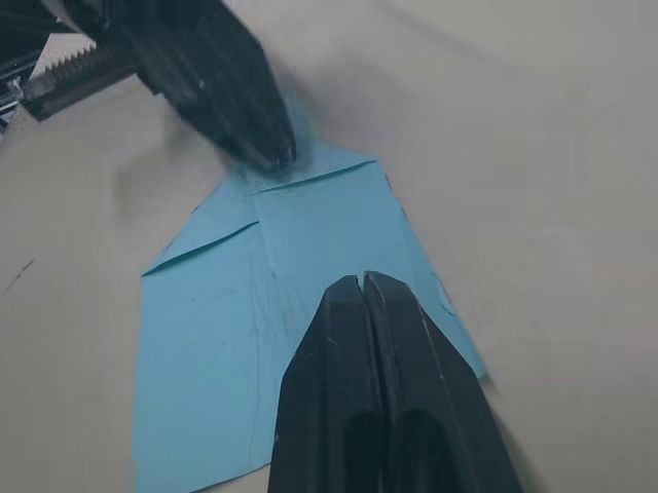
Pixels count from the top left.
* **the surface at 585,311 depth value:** 3.6 inches.
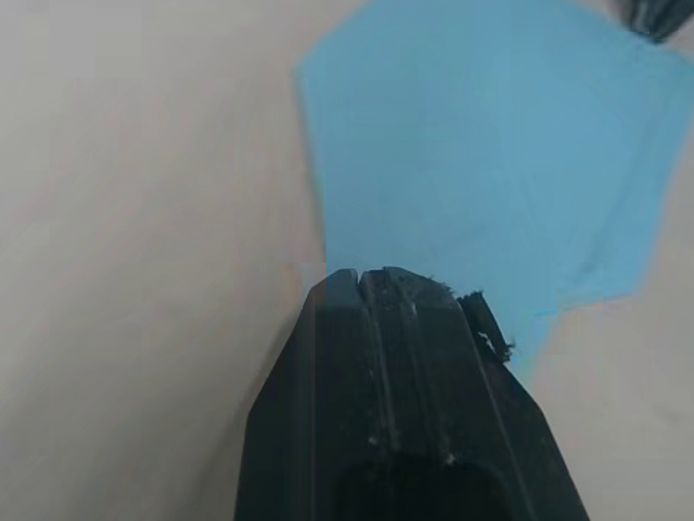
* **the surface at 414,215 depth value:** 4.1 inches.
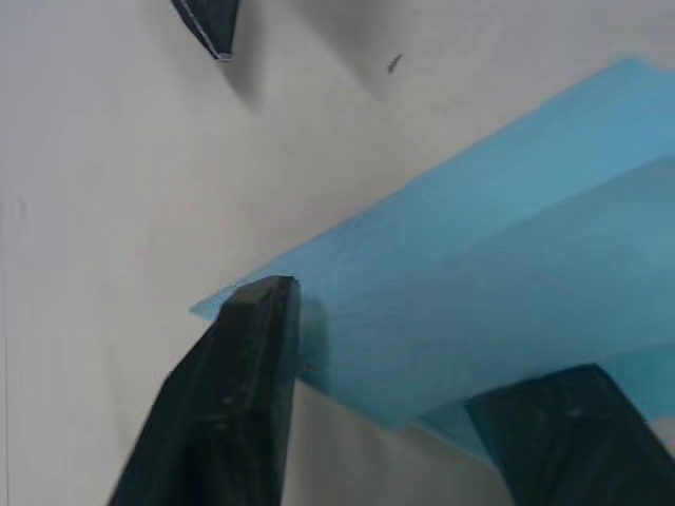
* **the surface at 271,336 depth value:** 2.6 inches.
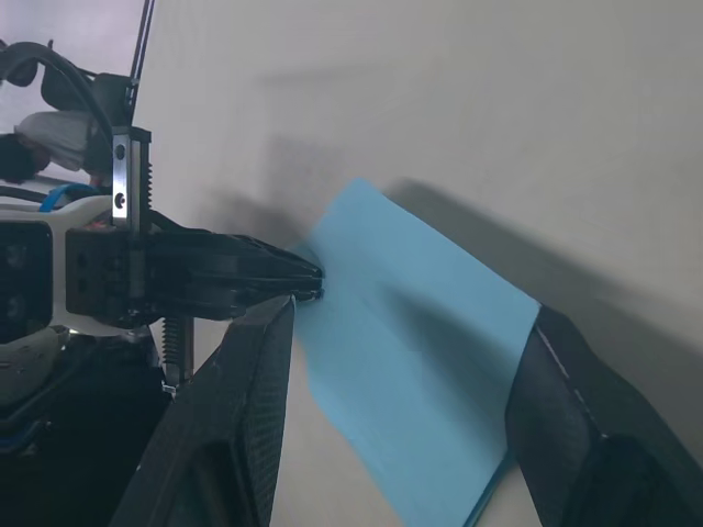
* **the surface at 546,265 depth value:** 3.7 inches.
